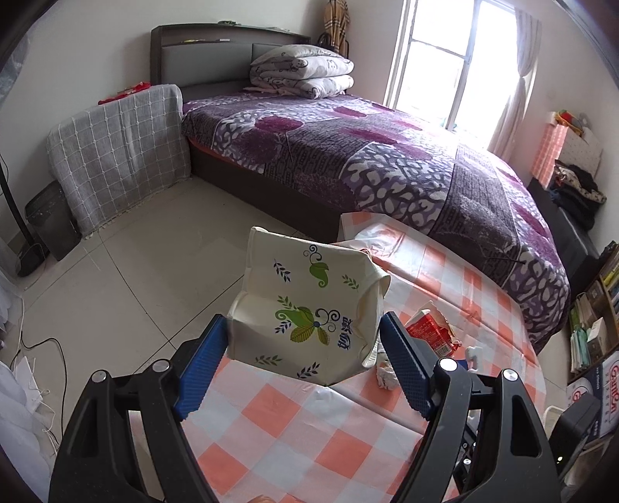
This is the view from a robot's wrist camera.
Question: Where along the depth axis is the purple bed at (x=368, y=155), counting from the camera in mm? Reply in plain English.
Answer: Depth: 637 millimetres.

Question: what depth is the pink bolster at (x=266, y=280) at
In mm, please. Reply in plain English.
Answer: I can't spot any pink bolster.

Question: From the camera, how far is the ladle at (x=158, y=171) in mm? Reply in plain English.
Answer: I can't tell, because I don't see any ladle.

